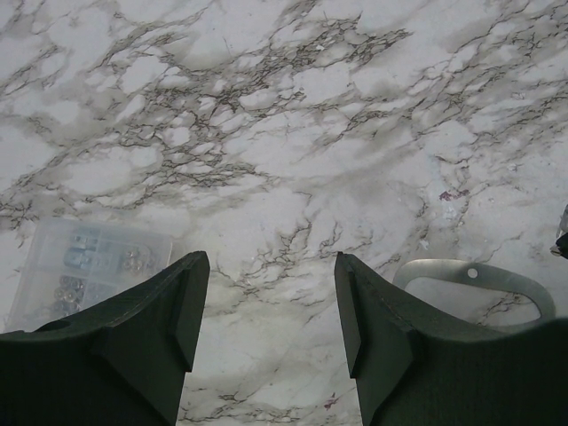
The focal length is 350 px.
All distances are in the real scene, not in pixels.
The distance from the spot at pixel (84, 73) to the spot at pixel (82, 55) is 2.6 cm.
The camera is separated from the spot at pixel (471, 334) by 6.7 cm.
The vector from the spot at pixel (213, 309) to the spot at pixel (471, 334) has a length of 27.9 cm.
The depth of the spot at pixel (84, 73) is 40.9 cm.
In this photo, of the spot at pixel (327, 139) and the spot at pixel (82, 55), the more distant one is the spot at pixel (82, 55).
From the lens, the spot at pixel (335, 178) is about 32.5 cm away.
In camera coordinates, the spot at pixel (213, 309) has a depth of 31.9 cm.
